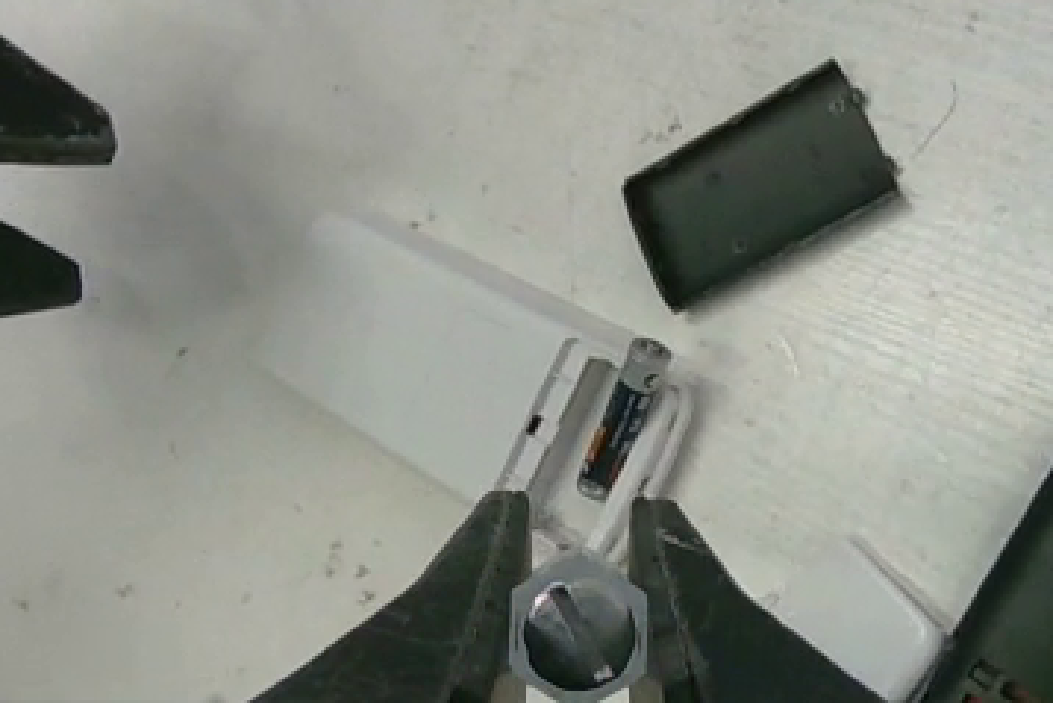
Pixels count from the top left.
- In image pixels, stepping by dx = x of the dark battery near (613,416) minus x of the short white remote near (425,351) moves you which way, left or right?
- right
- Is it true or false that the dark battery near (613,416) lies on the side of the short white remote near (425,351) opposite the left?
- true
